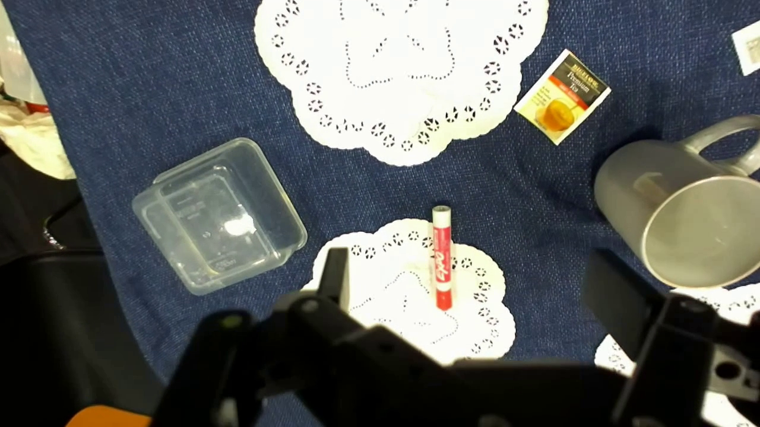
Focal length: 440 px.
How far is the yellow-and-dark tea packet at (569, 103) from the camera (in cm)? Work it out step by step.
Actual span ≈ 5.6 cm
Opposite edges: (540, 78), (585, 118)
Span in the image = sqrt((585 - 540)^2 + (118 - 78)^2) = 60 px
Depth = focal length * actual span / span in the image = 440 * 5.6 / 60 = 41.1 cm
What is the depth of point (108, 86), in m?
0.43
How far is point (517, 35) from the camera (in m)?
0.37
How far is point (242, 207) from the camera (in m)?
0.40
